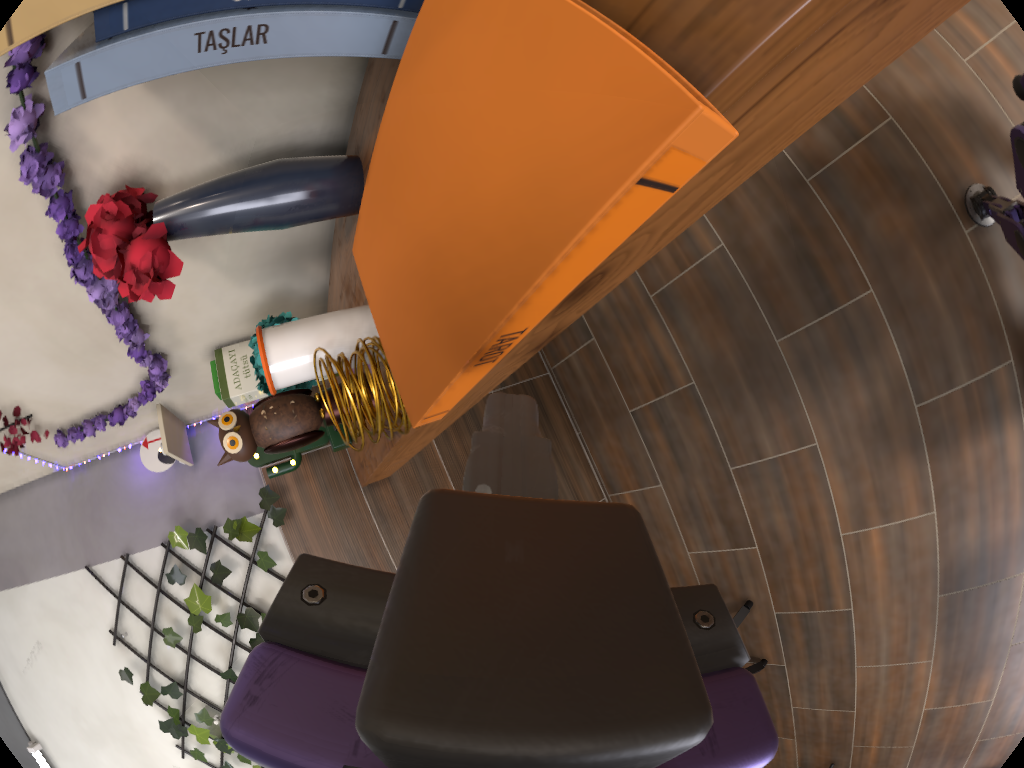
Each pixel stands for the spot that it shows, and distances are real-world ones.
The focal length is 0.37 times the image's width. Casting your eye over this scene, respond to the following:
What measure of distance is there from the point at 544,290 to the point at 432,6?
0.558ft

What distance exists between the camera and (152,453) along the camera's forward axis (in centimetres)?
75.1

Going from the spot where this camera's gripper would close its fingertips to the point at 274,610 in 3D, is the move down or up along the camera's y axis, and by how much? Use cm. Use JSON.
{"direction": "down", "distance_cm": 2.4}

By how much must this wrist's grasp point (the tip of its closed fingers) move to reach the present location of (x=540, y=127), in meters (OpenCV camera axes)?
(0.010, -0.094, -0.068)

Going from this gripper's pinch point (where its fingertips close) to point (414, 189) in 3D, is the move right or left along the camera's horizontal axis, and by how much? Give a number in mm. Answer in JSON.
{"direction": "left", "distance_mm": 53}

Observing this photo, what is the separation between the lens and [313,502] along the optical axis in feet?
3.386

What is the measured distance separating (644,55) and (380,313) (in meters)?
0.258

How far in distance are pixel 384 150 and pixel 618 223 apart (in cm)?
18.5

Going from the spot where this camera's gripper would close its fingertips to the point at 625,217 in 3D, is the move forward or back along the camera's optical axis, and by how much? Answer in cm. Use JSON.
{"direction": "back", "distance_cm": 6.6}

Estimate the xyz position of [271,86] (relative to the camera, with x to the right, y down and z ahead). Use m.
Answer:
(-0.272, -0.336, 0.265)

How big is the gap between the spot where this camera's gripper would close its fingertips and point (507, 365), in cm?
20.5

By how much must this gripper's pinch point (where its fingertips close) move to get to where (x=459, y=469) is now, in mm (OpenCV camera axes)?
(-186, 292, 1131)

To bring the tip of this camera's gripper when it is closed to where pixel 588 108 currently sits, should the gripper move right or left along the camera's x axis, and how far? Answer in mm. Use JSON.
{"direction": "right", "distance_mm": 22}

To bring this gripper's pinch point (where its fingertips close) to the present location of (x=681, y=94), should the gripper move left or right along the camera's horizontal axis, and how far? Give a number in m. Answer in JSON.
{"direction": "right", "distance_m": 0.040}

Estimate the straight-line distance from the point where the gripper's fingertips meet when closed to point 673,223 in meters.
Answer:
0.146

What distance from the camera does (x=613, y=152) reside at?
8.4 cm

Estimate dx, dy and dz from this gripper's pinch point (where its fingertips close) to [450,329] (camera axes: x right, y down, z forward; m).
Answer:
(-0.030, -0.040, 0.018)

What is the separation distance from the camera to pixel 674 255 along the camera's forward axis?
999 mm

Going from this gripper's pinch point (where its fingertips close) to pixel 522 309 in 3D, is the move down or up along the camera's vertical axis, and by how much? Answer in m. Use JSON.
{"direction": "up", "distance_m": 0.041}

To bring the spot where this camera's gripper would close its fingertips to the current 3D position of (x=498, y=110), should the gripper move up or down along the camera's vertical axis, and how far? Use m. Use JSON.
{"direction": "up", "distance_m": 0.112}
